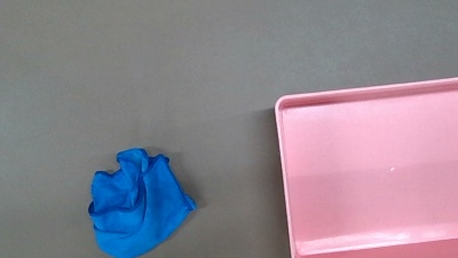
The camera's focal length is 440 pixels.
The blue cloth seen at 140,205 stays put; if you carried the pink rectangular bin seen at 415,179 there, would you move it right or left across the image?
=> Left.
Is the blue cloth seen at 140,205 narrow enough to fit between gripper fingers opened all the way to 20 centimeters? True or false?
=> True.
